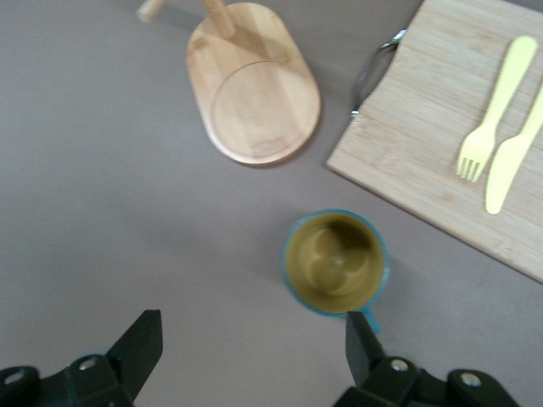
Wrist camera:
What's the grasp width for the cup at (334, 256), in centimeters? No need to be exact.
8 centimeters wide.
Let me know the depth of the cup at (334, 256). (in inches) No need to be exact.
It's 12 inches away.
